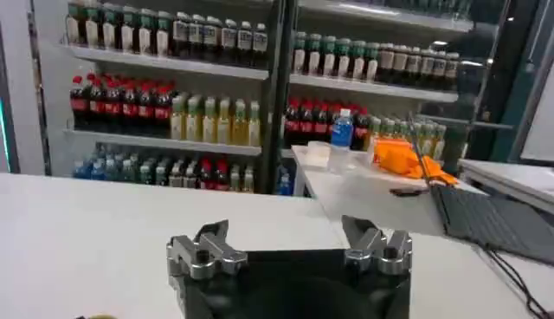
The distance from the camera to the spot at (184, 48) minus the distance to the spot at (459, 204) comes out to 1.8 ft.
A straight line from the spot at (1, 94) to the spot at (459, 204) would be 8.0 ft long.
Checking the spot at (93, 29) against the spot at (537, 46), the one with less depth is the spot at (93, 29).
Comparing the spot at (1, 94) with the spot at (252, 19), the object at greater depth is the spot at (1, 94).
The scene depth at the spot at (354, 31) is 4.9 ft.
